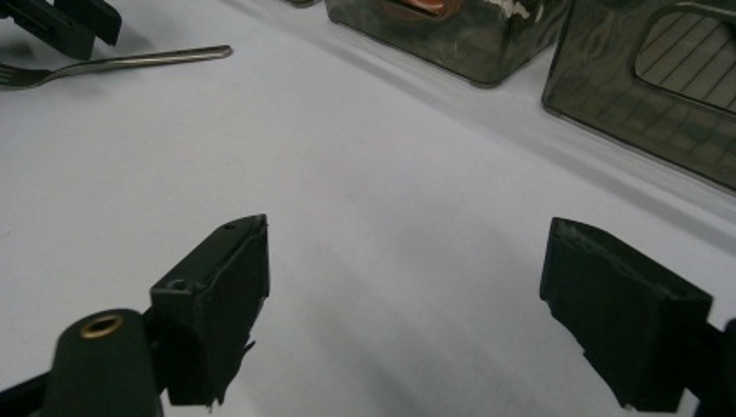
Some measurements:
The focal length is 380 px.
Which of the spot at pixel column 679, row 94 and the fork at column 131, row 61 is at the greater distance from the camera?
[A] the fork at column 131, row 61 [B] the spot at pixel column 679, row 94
A
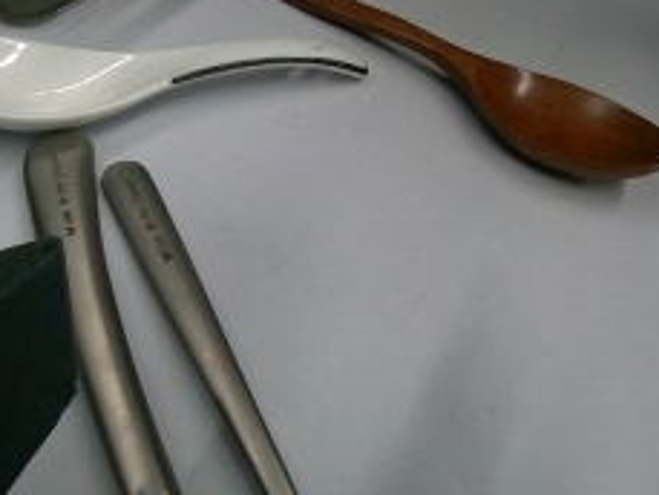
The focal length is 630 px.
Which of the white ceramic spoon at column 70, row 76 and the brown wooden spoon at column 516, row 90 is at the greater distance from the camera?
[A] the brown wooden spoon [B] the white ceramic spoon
A
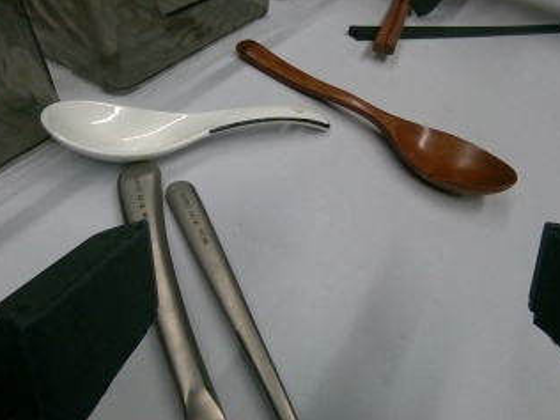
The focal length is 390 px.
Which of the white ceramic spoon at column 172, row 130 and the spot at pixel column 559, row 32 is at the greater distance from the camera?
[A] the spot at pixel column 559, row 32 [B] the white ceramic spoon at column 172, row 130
A
